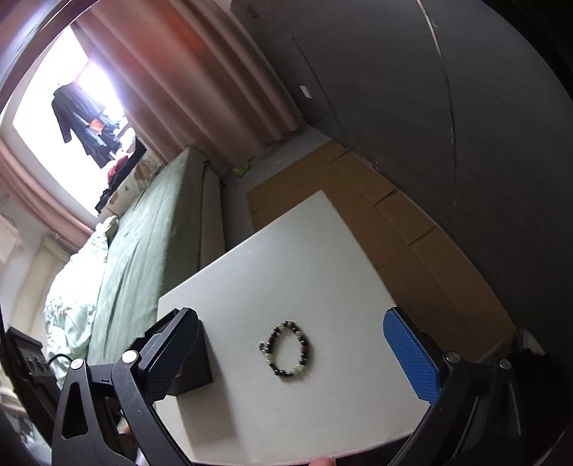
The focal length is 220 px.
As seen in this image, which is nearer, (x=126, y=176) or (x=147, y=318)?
(x=147, y=318)

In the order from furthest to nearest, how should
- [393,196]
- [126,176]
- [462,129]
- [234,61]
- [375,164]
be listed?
[126,176]
[234,61]
[375,164]
[393,196]
[462,129]

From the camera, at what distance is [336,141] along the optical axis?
123.0cm

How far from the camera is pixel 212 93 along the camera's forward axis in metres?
1.13

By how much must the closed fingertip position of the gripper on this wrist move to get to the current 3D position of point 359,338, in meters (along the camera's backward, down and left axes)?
(-0.078, 0.058, -0.071)

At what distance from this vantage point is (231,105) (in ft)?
4.06

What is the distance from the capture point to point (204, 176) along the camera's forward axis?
1294 mm

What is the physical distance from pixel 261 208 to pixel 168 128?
95.5 centimetres

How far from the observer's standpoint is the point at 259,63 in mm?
1103

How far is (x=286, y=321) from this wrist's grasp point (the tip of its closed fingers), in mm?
148

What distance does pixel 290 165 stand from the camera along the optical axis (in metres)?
1.34

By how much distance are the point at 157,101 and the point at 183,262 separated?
1.26 m

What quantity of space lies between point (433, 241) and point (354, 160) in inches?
24.74

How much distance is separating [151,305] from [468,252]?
91.0cm

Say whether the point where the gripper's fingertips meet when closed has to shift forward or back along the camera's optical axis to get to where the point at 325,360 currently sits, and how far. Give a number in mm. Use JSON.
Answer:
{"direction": "forward", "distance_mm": 83}

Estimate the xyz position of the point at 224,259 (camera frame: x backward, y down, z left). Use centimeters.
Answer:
(-39.9, 2.3, 12.1)

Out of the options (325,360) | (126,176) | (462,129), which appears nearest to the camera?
(325,360)

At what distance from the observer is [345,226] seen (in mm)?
295

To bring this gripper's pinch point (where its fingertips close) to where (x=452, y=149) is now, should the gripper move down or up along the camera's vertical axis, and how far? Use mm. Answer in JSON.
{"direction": "up", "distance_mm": 260}

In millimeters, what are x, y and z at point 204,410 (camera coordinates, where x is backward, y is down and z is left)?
(-239, 238, 124)

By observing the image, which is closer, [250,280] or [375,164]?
[250,280]

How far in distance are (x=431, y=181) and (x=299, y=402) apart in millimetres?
654

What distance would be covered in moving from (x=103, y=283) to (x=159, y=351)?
1300 mm

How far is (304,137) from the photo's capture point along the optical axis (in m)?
1.47

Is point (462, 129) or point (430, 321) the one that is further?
point (430, 321)

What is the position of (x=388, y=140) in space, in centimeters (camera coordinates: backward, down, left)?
(-64.7, -36.7, -33.9)

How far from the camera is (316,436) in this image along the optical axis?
0.16m
